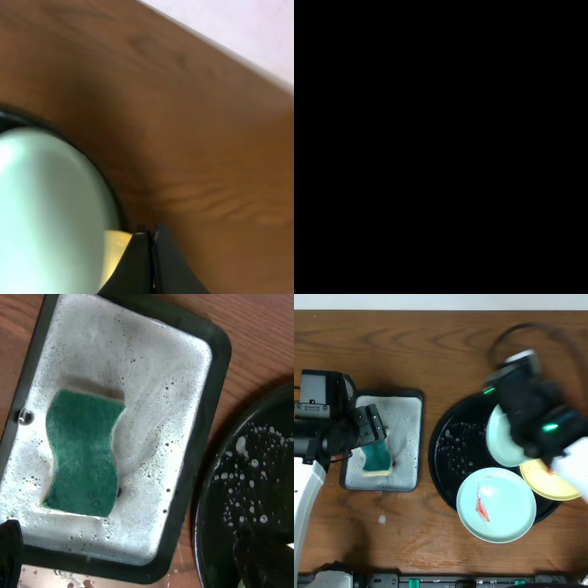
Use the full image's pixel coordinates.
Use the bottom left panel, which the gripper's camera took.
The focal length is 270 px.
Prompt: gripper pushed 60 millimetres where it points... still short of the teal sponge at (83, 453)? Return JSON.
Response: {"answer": true}

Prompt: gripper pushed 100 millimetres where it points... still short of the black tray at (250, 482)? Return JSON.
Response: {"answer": true}

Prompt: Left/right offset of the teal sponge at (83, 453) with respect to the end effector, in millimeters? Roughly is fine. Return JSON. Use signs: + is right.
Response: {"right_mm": -43}

